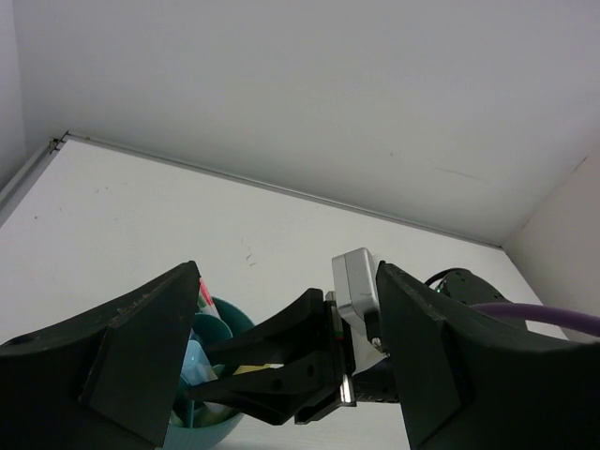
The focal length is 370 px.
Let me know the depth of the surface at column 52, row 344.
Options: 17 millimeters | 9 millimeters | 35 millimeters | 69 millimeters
69 millimeters
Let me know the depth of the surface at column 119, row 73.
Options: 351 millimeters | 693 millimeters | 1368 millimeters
693 millimeters
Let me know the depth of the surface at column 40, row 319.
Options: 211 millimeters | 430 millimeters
430 millimeters
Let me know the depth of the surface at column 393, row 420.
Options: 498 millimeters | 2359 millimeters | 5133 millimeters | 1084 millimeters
498 millimeters
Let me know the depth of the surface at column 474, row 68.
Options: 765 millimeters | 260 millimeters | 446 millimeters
765 millimeters
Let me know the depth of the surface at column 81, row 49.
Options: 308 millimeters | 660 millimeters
660 millimeters
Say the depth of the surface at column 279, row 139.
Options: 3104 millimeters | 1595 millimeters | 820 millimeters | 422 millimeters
820 millimeters
